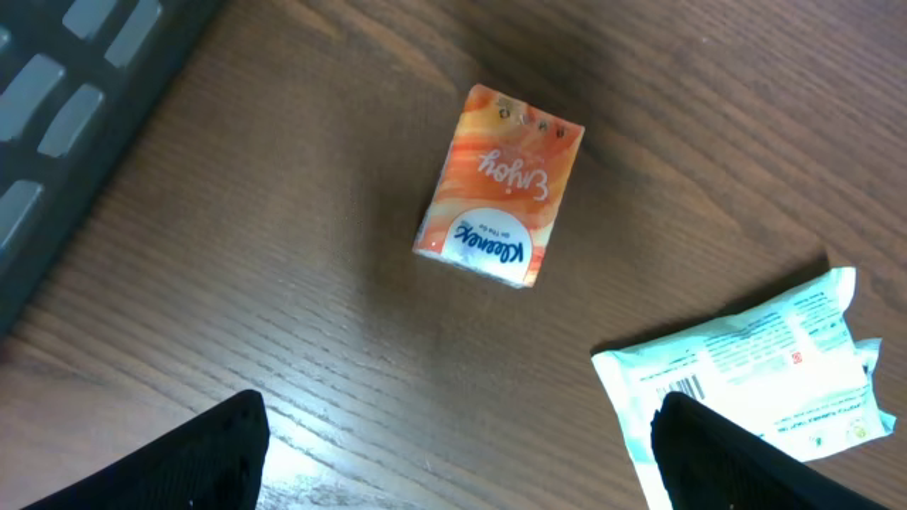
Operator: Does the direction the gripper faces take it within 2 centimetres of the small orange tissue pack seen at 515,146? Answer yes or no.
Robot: no
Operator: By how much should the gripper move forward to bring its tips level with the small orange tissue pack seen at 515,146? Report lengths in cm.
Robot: I'd say 12.3 centimetres.
